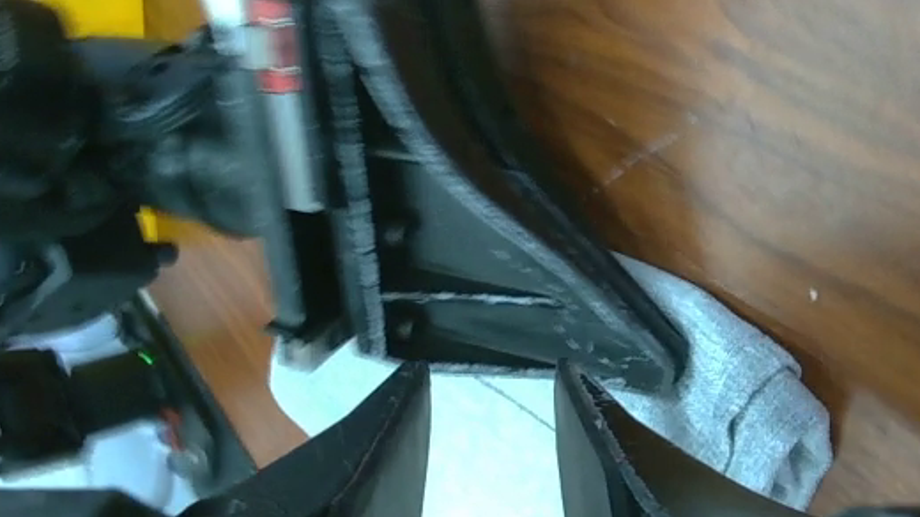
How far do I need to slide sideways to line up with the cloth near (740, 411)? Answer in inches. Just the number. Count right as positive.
2.4
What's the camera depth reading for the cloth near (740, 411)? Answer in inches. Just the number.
6.6
